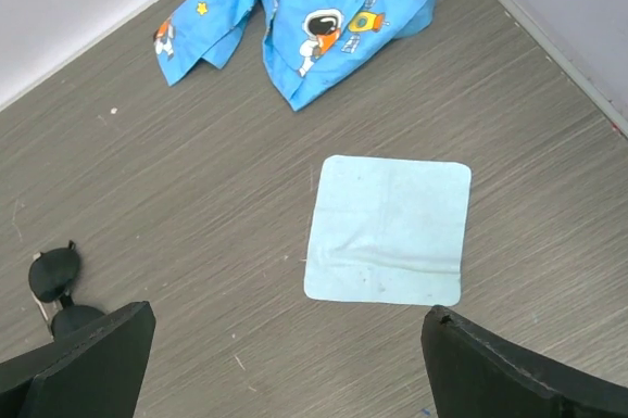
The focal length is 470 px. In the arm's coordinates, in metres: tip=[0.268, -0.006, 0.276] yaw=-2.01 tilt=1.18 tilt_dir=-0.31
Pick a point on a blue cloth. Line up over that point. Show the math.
Blue cloth: at (327, 27)
Spot straight below the gripper: (380, 367)
Error right in the image ≈ -0.027 m
Error up in the image ≈ 0.316 m
Image right, in the arm's axes = (cos(yaw), sin(yaw)) = (cos(-2.01), sin(-2.01)) = (-0.425, -0.905)
Image up, in the arm's axes = (-sin(yaw), cos(yaw)) = (0.905, -0.425)
Move = error right · image right + error up · image up = -0.027 · (-0.425, -0.905) + 0.316 · (0.905, -0.425) = (0.297, -0.110) m
New position = tip + move = (0.268, -0.006) + (0.297, -0.110) = (0.565, -0.116) m
Distance to move = √(0.297² + (-0.110)²) = 0.317 m
Lined up before moving (within 0.02 m)? 0.317 ≥ 0.02, so no
